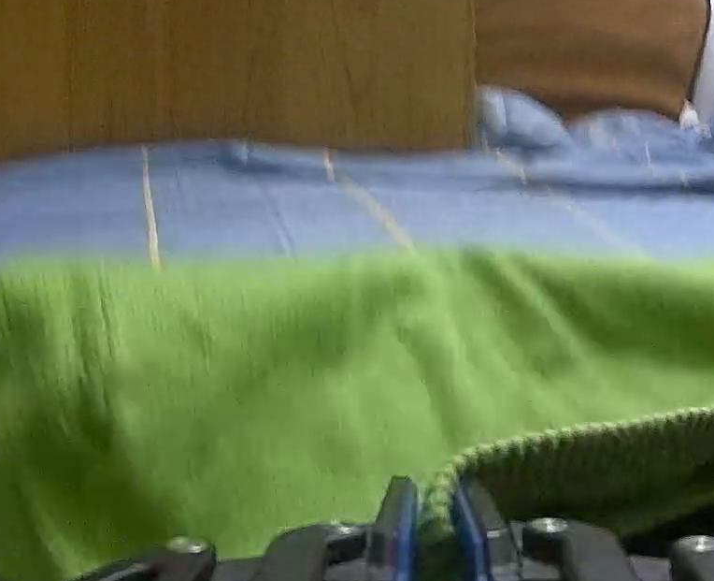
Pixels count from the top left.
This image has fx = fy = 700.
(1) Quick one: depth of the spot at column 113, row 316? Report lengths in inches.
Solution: That's 7.8 inches.
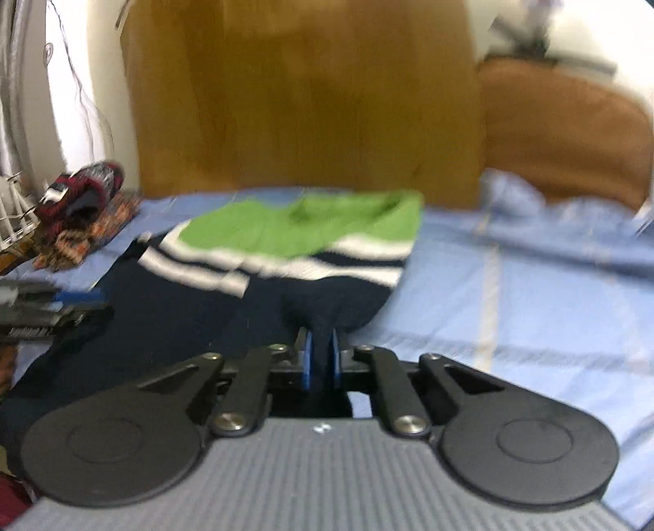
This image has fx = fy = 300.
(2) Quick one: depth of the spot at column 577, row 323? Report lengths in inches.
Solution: That's 8.5 inches.
